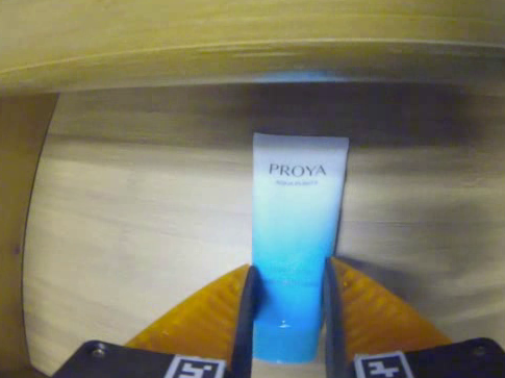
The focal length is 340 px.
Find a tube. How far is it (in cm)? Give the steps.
Position in the image: (301, 236)
Endpoints: (252, 247), (333, 251)
Span in the image = √((333 - 252)² + (251 - 247)²) = 81 px
True span ≈ 3.9 cm
Depth = focal length · true span / span in the image = 340 · 3.9 / 81 = 16.4 cm
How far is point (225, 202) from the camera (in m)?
0.180
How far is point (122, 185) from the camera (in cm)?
19.0
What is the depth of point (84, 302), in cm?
16.1
